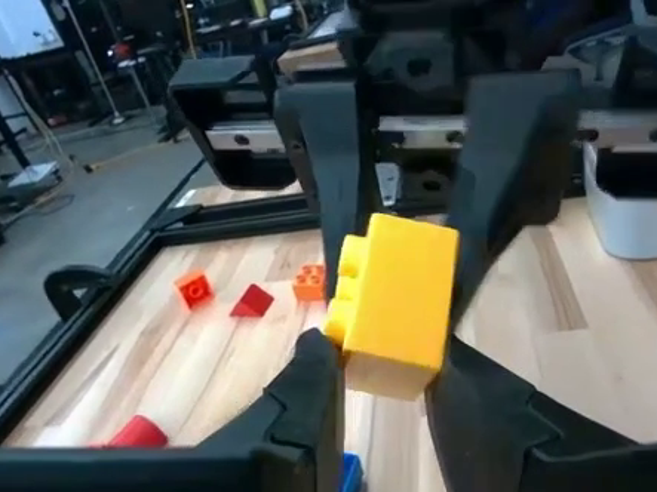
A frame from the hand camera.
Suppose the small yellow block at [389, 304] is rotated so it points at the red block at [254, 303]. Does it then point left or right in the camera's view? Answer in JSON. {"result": "left"}
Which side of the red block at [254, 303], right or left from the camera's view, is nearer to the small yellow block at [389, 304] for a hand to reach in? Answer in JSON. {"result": "right"}
